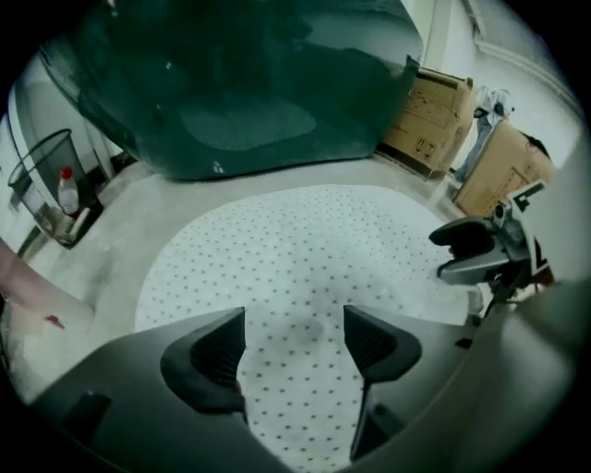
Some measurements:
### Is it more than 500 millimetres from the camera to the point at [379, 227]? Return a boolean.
False

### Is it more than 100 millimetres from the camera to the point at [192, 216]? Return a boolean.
True

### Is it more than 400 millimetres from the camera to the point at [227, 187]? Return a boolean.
False

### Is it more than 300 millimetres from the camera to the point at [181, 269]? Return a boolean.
False

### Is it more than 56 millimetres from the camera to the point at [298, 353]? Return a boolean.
True

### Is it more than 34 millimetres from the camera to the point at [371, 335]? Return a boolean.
True

